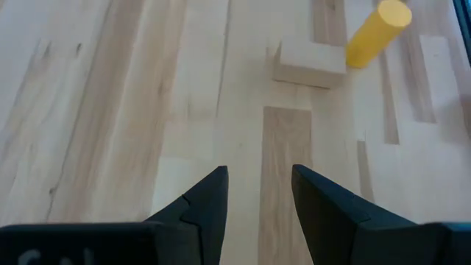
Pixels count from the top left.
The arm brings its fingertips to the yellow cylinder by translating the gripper 12 cm to the right, 8 cm up and 12 cm forward.
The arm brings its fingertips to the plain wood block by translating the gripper 5 cm to the right, 4 cm up and 13 cm forward.
